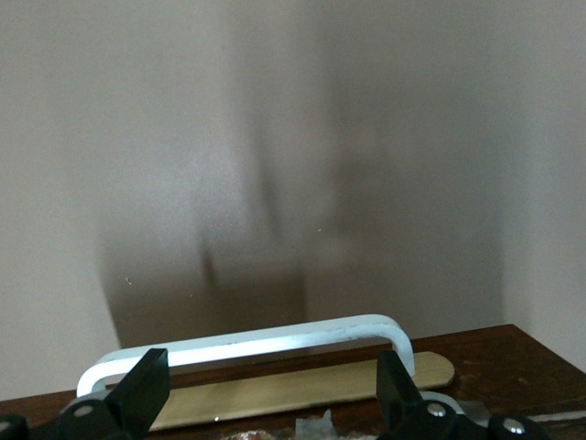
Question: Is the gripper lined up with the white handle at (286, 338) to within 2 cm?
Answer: yes

